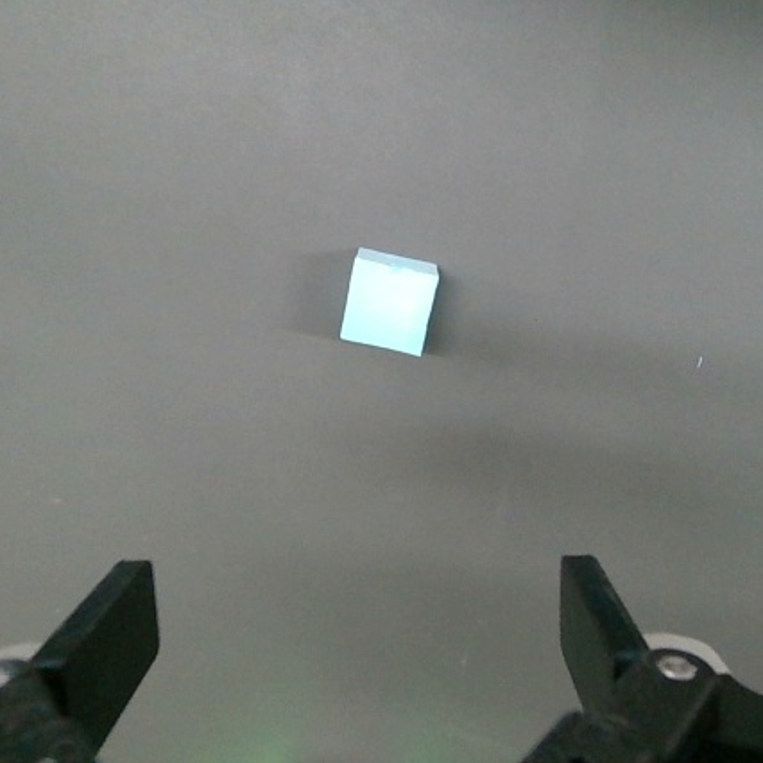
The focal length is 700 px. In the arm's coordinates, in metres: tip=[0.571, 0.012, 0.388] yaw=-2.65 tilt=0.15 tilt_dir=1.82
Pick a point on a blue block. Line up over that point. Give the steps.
Blue block: pixel (389, 301)
Spot straight below the gripper: (406, 324)
Error right in the image: about -0.011 m
Error up in the image: about 0.016 m
Image right, in the arm's axes = (cos(yaw), sin(yaw)) = (cos(-2.65), sin(-2.65)) = (-0.882, -0.472)
Image up, in the arm's axes = (-sin(yaw), cos(yaw)) = (0.472, -0.882)
Move = error right * image right + error up * image up = -0.011 * (-0.882, -0.472) + 0.016 * (0.472, -0.882) = (0.017, -0.009) m
New position = tip + move = (0.571, 0.012) + (0.017, -0.009) = (0.588, 0.003) m
Length of the move = sqrt(0.017^2 + (-0.009)^2) = 0.019 m
Lined up before the move (within 0.02 m)? 0.019 < 0.02, so yes
